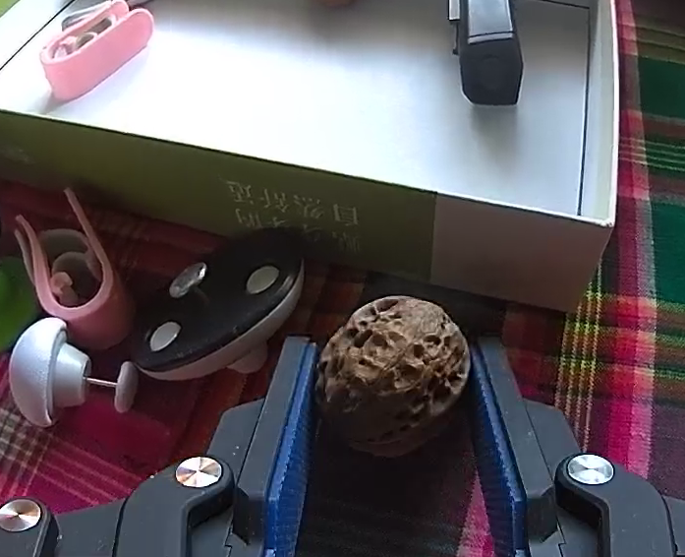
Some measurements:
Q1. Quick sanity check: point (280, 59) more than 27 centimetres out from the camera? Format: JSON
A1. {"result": false}

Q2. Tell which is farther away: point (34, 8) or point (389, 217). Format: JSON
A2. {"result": "point (34, 8)"}

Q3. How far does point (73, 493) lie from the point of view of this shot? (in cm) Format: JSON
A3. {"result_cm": 12.9}

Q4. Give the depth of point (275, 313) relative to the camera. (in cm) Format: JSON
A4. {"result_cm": 12.5}

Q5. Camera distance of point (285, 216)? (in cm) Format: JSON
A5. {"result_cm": 14.4}

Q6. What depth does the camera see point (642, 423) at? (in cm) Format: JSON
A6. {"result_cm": 12.6}

